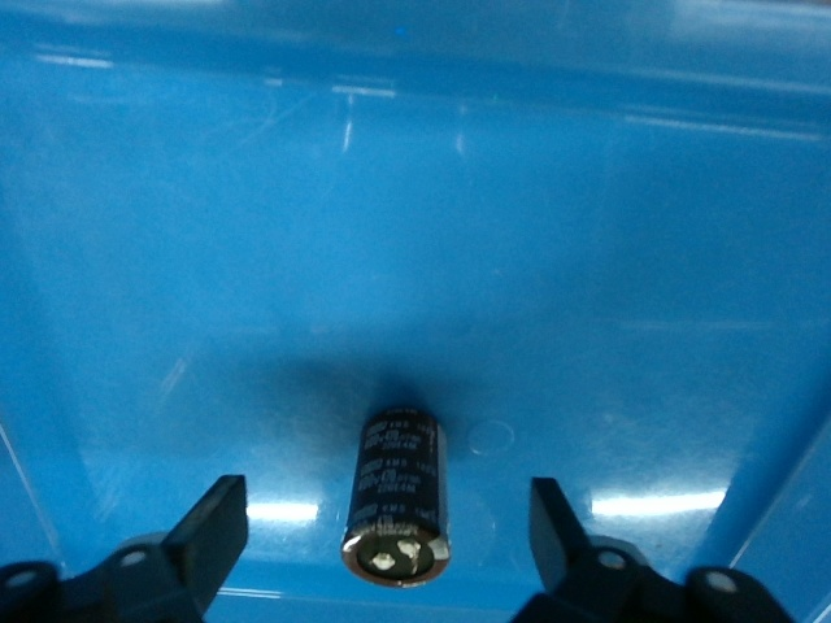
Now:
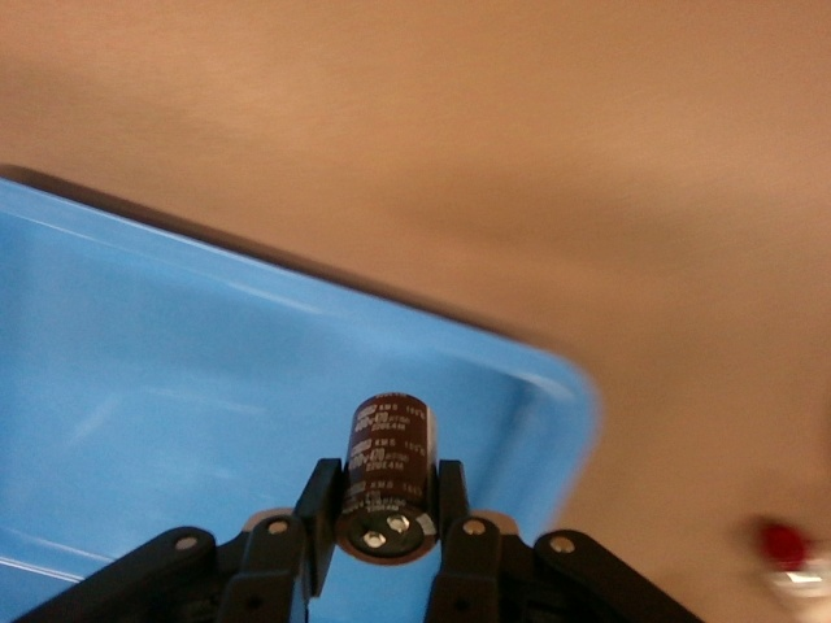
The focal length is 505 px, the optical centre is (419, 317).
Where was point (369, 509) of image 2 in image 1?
moved
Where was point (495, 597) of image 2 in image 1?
on the gripper
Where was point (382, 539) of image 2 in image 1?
moved
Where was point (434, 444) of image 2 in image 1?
moved
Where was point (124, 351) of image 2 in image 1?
[208, 270]
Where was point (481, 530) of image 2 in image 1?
on the gripper
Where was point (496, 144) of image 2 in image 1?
out of view
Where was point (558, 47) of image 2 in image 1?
out of view
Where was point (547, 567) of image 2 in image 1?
on the gripper
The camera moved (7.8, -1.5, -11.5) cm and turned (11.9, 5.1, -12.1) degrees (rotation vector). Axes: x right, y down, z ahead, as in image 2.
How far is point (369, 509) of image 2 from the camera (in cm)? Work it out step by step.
In image 1: it moved, so can't triangulate
Depth ≈ 13.2 cm
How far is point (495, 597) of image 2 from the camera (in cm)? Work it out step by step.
In image 1: it moves with the camera, so can't triangulate
Depth ≈ 8.8 cm
